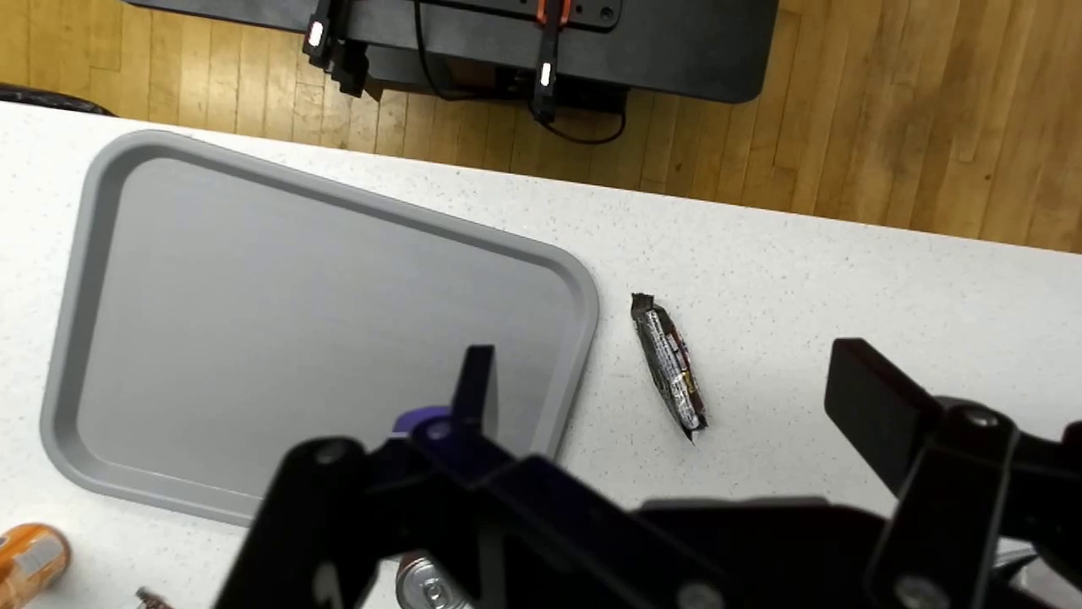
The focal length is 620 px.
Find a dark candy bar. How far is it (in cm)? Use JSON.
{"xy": [659, 337], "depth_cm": 51.5}
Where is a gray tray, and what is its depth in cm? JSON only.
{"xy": [283, 299], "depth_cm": 51.3}
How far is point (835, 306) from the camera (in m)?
0.546
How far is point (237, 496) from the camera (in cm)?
53.6
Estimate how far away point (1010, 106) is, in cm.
138.0
